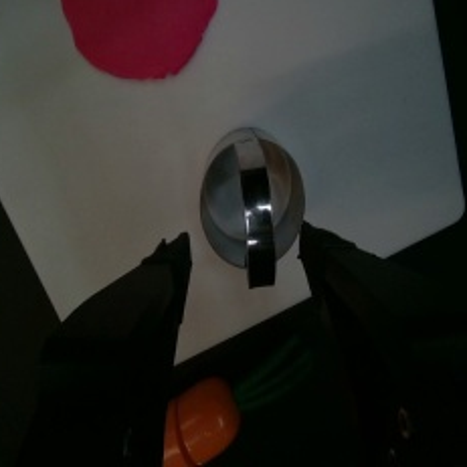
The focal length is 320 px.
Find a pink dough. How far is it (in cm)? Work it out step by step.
Pixel: (142, 11)
Endpoints: (65, 15), (213, 15)
Span in the image = 213 - 65 = 148 px
True span: about 7.5 cm
Distance from the camera = focal length * true span / span in the image = 320 * 7.5 / 148 = 16.2 cm
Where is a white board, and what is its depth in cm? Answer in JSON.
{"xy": [354, 71], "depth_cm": 17.7}
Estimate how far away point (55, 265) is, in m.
0.190
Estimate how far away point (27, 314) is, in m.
0.197
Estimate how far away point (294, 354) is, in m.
0.217
